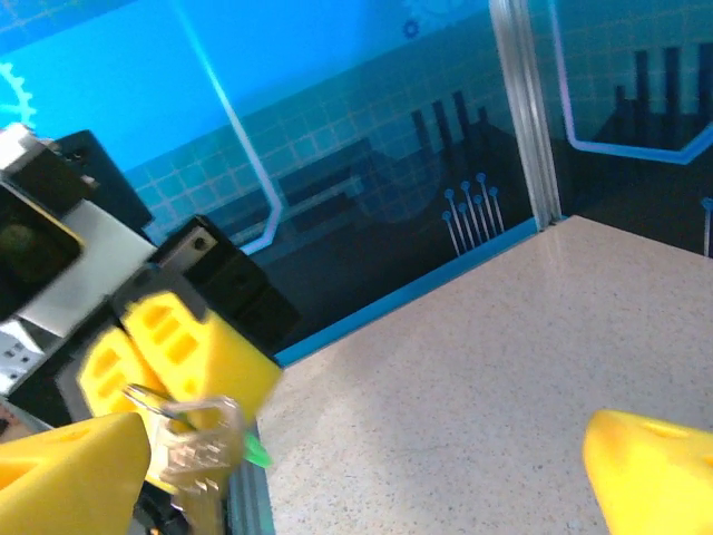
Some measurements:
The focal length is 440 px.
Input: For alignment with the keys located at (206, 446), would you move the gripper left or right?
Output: I'm going with left.
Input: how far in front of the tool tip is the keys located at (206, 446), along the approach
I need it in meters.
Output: About 0.012 m, forward only.
